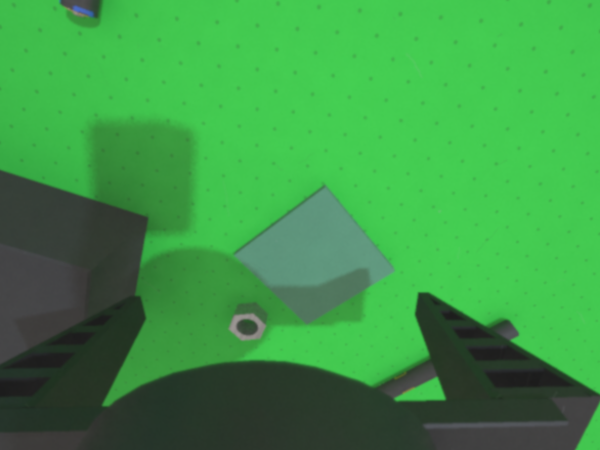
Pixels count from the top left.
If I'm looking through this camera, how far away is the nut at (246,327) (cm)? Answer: 16.9 cm
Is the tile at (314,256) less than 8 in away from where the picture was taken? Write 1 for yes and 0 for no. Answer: 1
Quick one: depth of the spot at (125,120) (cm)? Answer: 12.9 cm
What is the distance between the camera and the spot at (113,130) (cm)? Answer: 13.1 cm
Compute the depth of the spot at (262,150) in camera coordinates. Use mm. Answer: 131 mm
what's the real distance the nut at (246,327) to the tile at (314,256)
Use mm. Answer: 55 mm
